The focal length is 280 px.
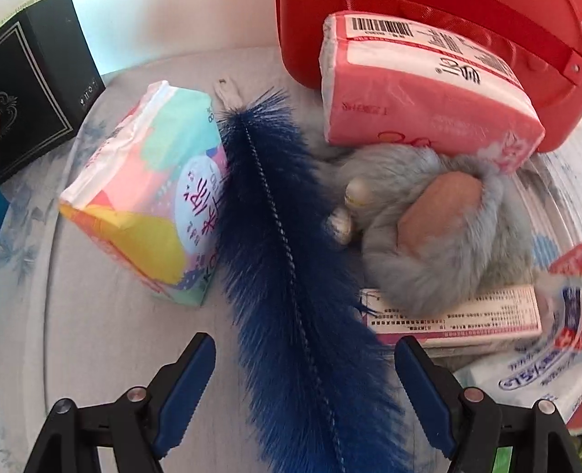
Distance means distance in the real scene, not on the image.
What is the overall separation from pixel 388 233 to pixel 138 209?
96mm

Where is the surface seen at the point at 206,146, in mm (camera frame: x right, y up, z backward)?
(-36, 38, -110)

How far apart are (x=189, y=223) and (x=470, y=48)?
170 millimetres

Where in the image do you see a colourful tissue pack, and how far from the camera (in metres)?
(152, 196), 0.088 metres

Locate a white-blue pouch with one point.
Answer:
[563, 346]

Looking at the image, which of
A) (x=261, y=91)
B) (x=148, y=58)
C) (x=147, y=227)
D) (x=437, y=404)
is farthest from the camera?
(x=148, y=58)

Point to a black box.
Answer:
(29, 82)

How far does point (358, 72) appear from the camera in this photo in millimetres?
95

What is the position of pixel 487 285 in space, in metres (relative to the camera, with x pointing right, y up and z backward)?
(0.088, -0.020, -0.102)

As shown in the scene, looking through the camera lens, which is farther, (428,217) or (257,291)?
(257,291)

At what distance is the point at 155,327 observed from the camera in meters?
0.133

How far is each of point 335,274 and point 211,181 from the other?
0.226ft

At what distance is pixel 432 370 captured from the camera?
0.251ft

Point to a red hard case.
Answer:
(462,13)

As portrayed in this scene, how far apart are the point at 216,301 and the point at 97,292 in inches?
3.24

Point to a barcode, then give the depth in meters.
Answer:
(381, 27), 0.104 meters

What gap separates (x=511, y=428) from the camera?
46mm

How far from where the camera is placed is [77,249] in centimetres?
15.7

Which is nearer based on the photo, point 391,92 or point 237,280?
point 391,92

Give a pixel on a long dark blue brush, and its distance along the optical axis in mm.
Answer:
(298, 301), 119 mm

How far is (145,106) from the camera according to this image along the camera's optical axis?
0.096 metres

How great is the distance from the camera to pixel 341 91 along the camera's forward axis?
0.102 m

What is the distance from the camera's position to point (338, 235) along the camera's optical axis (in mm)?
128
